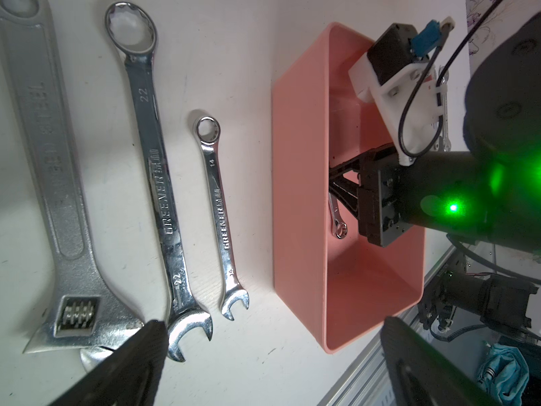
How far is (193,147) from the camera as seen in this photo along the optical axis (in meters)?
0.19

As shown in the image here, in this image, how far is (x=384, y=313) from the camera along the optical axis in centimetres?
22.2

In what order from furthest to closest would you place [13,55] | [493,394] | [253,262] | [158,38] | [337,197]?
[493,394] → [337,197] → [253,262] → [158,38] → [13,55]

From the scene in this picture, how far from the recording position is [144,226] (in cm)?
17.8

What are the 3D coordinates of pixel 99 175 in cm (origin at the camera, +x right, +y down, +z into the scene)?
(-11.9, -1.8, 16.1)

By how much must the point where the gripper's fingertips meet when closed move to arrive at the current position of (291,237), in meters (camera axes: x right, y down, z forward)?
(0.017, -0.020, 0.112)

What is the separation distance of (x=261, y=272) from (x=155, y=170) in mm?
135

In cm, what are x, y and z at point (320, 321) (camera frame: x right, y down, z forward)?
(3.9, 8.7, 17.7)

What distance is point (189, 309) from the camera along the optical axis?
198mm

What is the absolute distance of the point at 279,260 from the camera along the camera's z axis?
0.762 ft

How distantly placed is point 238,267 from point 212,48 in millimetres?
186

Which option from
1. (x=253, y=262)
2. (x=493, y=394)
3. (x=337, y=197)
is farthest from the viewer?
(x=493, y=394)

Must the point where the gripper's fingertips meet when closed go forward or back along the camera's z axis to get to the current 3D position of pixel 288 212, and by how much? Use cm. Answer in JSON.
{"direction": "forward", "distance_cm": 11.4}

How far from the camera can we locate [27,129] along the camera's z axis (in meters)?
0.14

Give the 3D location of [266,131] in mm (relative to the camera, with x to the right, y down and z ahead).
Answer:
(-4, -67, 226)

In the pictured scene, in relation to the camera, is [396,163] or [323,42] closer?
[323,42]

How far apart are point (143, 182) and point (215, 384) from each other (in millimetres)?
188

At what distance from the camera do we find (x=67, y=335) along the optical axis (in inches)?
5.91

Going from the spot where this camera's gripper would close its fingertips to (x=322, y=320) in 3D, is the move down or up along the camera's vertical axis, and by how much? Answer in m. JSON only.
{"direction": "down", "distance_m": 0.036}

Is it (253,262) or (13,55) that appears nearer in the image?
(13,55)

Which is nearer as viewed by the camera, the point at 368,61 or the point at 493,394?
the point at 368,61

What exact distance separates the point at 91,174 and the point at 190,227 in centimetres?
7.6

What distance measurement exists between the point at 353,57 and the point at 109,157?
0.21m

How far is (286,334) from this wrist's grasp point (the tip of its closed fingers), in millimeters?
190

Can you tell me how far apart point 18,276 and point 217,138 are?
0.15 meters

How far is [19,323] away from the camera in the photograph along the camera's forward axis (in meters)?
0.15

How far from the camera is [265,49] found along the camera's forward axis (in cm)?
21.9
